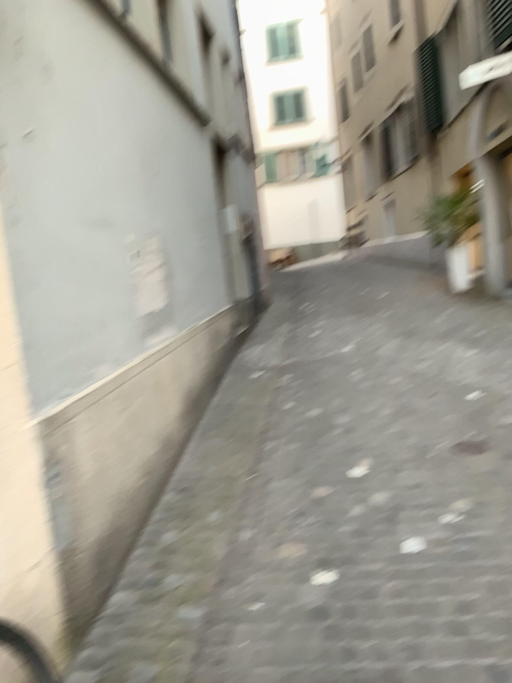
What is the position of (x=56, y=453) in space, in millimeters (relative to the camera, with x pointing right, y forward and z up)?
(-679, 1926, -385)

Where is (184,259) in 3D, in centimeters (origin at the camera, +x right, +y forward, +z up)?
(-52, 409, 58)

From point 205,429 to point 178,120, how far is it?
7.58 ft

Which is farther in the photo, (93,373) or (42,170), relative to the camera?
(93,373)

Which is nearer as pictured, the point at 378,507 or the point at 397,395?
the point at 378,507

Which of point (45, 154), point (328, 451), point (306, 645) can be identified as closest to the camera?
point (306, 645)

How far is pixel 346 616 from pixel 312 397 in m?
2.45

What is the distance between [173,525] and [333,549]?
788 mm

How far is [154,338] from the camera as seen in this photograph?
323cm

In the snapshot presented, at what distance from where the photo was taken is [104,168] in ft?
8.61

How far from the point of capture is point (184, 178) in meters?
4.30

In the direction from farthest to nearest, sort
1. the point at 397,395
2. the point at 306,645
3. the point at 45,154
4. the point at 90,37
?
the point at 397,395 → the point at 90,37 → the point at 45,154 → the point at 306,645

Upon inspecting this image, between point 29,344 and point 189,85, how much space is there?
377 centimetres

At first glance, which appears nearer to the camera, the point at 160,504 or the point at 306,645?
the point at 306,645

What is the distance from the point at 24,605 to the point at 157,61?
3444mm

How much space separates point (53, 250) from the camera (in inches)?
80.9

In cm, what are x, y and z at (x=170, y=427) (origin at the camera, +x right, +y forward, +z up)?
(-50, 332, -51)

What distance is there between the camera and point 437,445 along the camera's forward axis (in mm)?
3318

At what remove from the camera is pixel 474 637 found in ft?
6.10

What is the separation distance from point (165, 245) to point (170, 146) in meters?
0.81

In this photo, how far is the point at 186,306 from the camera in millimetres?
4051

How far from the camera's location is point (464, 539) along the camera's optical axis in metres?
2.38

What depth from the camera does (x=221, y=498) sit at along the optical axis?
9.71 feet
